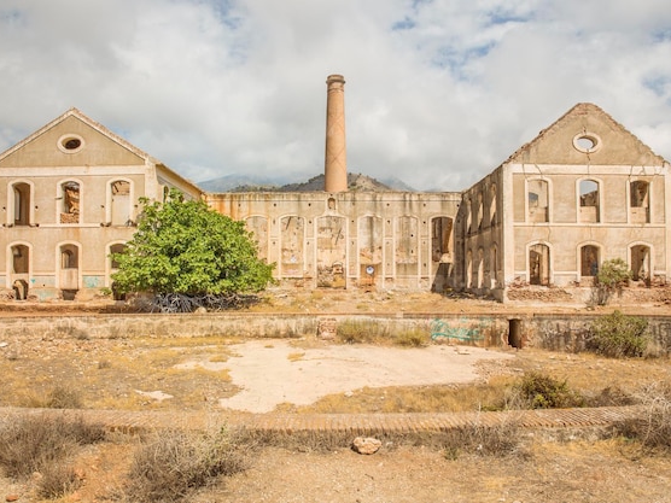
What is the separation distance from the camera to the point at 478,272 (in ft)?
90.7

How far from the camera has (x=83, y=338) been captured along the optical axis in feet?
52.9

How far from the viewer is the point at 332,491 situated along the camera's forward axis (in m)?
5.33

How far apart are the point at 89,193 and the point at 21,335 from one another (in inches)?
398

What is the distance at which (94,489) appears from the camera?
5.36 meters

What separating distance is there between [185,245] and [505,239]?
1366 centimetres

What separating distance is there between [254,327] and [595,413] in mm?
11105

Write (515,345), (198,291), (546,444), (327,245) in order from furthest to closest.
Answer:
(327,245) > (198,291) > (515,345) > (546,444)

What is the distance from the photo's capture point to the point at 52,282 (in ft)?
80.2

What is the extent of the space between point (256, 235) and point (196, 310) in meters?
10.2

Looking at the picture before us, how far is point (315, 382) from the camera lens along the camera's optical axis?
11414 mm

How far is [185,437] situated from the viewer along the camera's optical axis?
18.5 feet

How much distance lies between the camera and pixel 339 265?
30719 millimetres

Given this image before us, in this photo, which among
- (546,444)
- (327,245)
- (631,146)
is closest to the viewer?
(546,444)

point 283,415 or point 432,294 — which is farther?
point 432,294

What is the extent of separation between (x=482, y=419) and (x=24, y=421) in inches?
211

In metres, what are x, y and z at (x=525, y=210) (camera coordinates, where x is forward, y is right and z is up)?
(24.47, 8.54, 1.84)

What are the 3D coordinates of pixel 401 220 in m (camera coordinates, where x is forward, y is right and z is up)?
(31.00, 3.74, 1.78)

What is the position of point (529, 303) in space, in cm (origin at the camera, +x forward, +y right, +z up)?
(2359, 839, -225)

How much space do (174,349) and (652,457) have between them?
1174 cm

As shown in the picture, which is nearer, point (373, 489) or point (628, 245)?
point (373, 489)

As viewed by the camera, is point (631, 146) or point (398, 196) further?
point (398, 196)

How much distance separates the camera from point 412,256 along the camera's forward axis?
30797 millimetres
